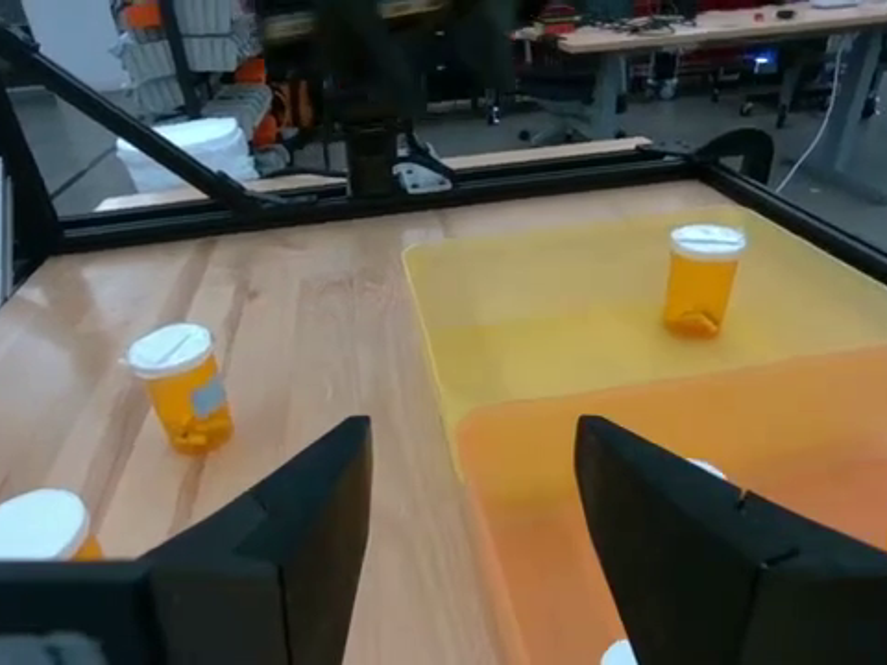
### The loose bottles, length end to end? Reply in plain English.
Approximately 0.077 metres.

### Ignore everything else; how wide is one of the loose bottles? Reply in plain English.
Around 0.043 metres, I'd say.

### camera to the loose bottles distance pls
Reply in plain English.
The camera is 0.327 metres from the loose bottles.

